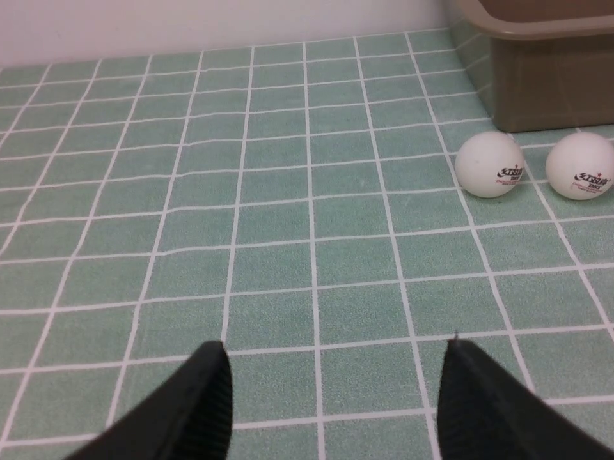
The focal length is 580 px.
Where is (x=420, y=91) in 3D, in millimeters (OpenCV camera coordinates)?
(92, -113, 468)

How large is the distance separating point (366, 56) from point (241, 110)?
0.133 m

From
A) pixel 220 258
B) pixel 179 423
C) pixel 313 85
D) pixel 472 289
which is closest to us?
pixel 179 423

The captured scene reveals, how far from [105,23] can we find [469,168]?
381 millimetres

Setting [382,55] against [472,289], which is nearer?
[472,289]

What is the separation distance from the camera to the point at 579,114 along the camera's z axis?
39.4cm

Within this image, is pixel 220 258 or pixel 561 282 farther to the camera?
pixel 220 258

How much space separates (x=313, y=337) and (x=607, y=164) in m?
0.195

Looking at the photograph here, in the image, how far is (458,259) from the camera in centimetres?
32.3

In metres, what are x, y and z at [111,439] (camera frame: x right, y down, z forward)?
(-0.026, 0.028, 0.079)

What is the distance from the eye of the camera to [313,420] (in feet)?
0.844

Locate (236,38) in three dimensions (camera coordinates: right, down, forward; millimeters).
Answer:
(-67, -184, 559)

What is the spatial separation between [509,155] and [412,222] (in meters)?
0.068

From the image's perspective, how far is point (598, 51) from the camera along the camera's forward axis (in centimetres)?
34.8

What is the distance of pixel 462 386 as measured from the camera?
0.101 meters

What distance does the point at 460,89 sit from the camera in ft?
1.522

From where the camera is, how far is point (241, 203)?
1.240ft

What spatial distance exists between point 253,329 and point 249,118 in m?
0.213

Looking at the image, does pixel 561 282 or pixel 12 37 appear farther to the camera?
pixel 12 37

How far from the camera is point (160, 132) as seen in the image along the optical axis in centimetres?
45.2

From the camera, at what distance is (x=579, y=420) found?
246 mm

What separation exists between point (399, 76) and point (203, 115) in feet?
0.548

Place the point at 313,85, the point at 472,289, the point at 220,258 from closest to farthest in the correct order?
the point at 472,289, the point at 220,258, the point at 313,85
